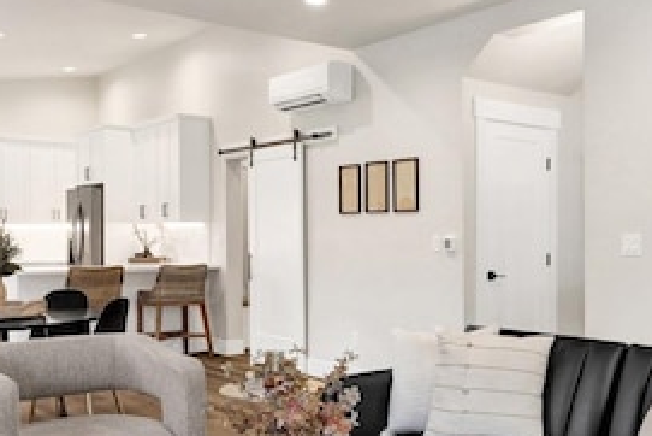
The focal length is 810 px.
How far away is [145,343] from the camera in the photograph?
338 centimetres

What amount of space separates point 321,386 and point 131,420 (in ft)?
4.16

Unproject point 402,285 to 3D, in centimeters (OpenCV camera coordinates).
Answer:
(57, 49, 578)

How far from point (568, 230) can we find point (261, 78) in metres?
3.24

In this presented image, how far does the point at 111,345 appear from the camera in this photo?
348cm

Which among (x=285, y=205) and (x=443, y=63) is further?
(x=285, y=205)

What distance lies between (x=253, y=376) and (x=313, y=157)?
189 inches

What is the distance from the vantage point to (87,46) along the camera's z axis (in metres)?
9.05

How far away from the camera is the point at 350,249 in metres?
6.33

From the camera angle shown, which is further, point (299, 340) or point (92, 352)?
point (299, 340)

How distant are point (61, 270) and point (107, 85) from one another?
407cm

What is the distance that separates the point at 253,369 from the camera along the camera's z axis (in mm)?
2190

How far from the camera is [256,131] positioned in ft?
25.7

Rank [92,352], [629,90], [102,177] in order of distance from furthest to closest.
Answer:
[102,177]
[629,90]
[92,352]

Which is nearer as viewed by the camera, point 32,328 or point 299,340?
point 32,328

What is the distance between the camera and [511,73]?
18.7 feet

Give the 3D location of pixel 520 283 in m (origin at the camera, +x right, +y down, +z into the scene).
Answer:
(1.47, 0.49, 5.91)

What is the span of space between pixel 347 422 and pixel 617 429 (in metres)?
1.13

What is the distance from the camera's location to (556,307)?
625cm

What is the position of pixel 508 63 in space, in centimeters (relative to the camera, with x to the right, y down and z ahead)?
(127, -105, 559)

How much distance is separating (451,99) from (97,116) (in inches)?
265

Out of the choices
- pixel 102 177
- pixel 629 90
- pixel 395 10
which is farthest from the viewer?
pixel 102 177

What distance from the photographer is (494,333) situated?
3.21m
